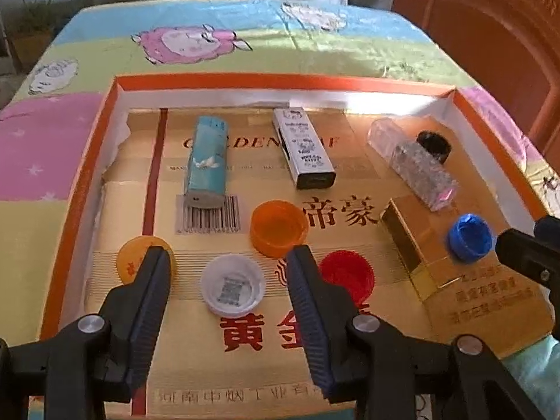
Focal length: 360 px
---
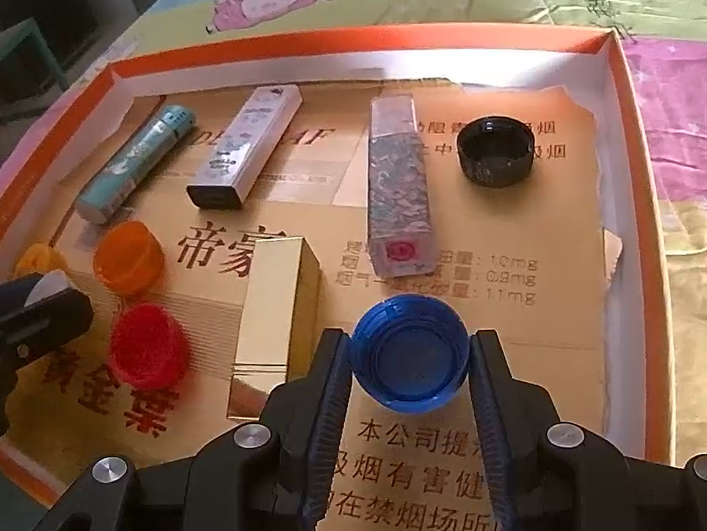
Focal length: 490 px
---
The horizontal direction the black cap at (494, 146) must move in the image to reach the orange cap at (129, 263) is left.
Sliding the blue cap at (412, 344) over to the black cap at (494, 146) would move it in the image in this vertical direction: up.
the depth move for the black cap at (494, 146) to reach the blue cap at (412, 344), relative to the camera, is closer
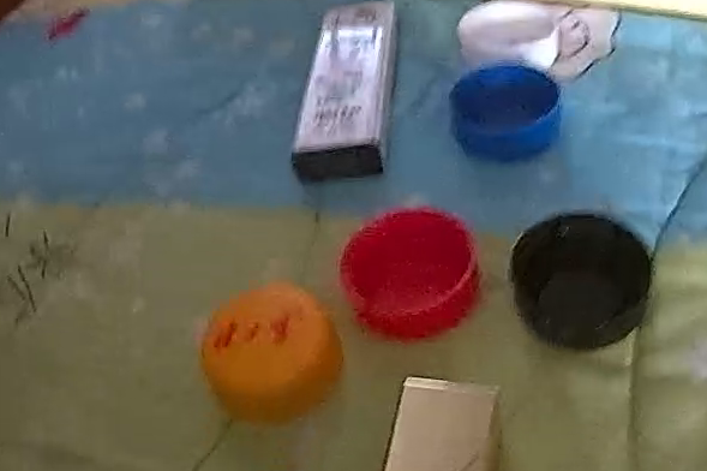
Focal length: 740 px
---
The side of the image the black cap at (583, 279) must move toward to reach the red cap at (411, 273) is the left.
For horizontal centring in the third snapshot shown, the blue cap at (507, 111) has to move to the left.
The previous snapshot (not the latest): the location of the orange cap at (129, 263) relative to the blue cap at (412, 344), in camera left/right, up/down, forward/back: 11.3 cm to the left, 1.5 cm up and 4.5 cm forward
